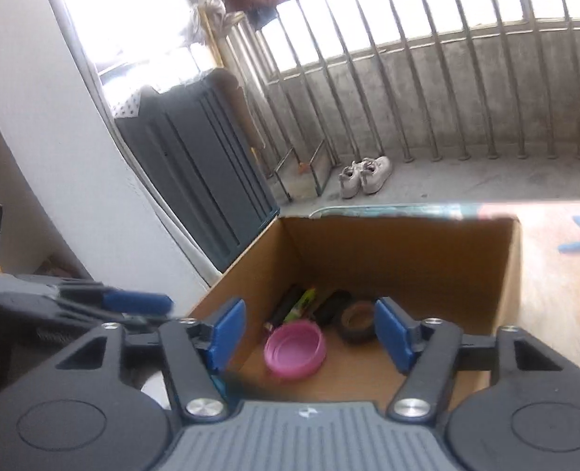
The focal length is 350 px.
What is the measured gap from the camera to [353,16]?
1393mm

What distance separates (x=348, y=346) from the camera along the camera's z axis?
1.341 ft

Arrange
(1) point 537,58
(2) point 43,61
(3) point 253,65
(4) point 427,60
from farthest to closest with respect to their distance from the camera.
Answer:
(3) point 253,65
(4) point 427,60
(1) point 537,58
(2) point 43,61

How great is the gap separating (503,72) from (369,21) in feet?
2.125

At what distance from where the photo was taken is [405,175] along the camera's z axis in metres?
1.630

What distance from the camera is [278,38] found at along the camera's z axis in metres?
1.693

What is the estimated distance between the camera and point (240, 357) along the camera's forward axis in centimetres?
44.8

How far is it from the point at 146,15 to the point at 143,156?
1136mm

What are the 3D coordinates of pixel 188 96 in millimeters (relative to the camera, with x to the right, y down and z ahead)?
(-382, -513, 1200)

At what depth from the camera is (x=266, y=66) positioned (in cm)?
186.8

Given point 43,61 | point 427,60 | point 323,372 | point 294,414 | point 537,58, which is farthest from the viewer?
point 427,60

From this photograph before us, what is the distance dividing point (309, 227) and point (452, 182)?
1.204 metres

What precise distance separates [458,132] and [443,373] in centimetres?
169.1

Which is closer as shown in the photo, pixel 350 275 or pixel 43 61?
pixel 350 275

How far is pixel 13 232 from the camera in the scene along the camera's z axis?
1.080 meters

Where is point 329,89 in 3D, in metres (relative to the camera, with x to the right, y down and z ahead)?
(0.202, -0.768, 1.731)

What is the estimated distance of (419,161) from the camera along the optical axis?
1.667 metres

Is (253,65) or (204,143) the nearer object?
(204,143)

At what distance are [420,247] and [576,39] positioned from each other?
1316 millimetres

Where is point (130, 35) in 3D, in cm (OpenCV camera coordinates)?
(-88.5, -107.9, 155.0)

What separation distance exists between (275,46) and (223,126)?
0.754m

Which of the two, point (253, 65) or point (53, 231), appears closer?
point (53, 231)

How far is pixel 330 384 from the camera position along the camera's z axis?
37.3 centimetres
